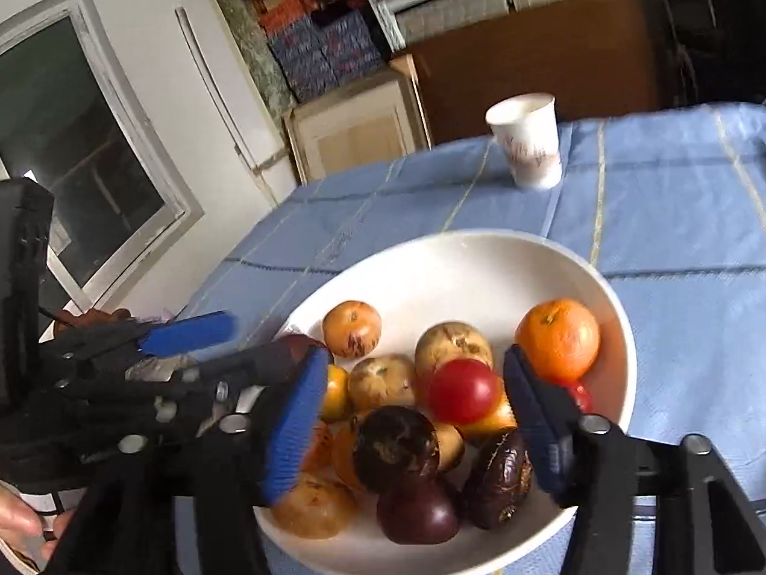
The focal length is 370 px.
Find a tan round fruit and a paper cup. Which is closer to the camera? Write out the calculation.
Tan round fruit: at (352, 326), depth ≈ 25.2 cm
Paper cup: at (523, 125), depth ≈ 33.0 cm
Compare the depths: 25.2 < 33.0
Answer: tan round fruit
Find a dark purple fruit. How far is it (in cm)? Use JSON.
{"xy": [396, 443], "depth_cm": 13.6}
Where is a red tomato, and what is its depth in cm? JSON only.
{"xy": [463, 387], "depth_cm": 13.9}
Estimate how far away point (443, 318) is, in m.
0.274
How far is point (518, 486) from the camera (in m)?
0.130
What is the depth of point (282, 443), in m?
0.075
